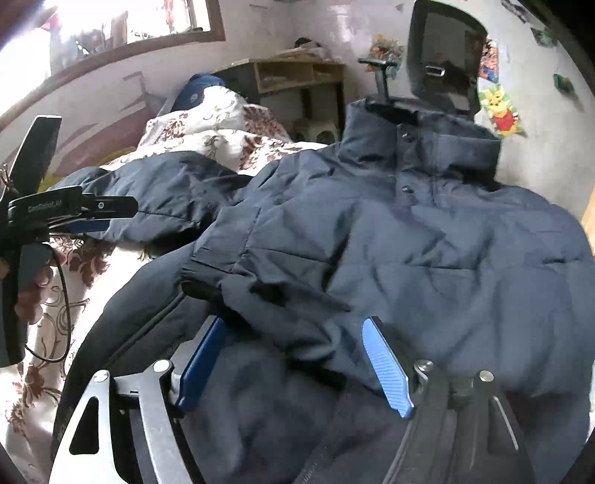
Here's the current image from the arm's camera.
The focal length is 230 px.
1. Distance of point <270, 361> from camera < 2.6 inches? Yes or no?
no
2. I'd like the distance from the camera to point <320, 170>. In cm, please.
31.2 centimeters
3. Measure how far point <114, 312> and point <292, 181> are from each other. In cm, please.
26.9 centimeters
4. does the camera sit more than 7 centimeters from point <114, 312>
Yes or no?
yes
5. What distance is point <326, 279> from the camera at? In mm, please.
157 millimeters
